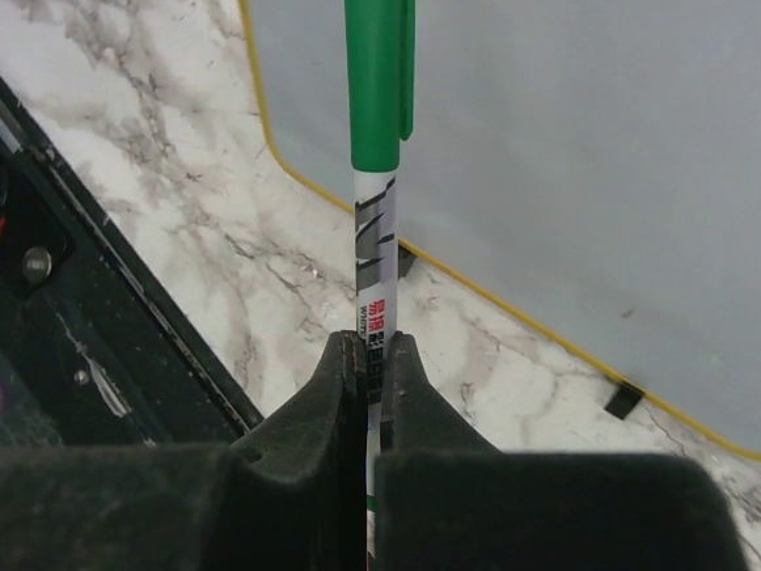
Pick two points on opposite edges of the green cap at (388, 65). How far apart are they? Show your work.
True span ≈ 1.5 cm
Opposite edges: (347, 67), (412, 64)
Span in the image = √((412 − 347)² + (67 − 64)²) = 65 px
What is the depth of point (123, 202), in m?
0.452
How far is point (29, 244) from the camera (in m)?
0.471
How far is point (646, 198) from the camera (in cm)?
22.3
